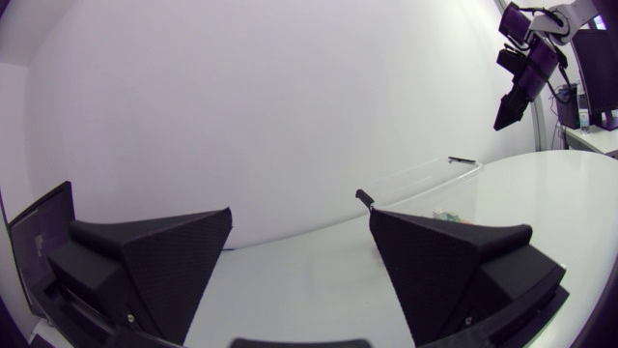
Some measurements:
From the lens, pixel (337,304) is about 36.8 centimetres away.
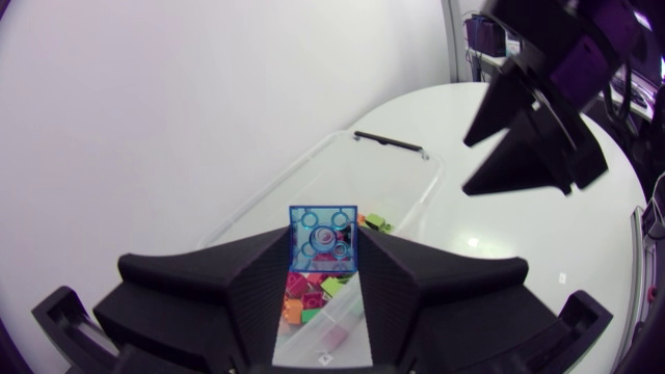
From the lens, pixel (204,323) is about 3.5 centimetres away.
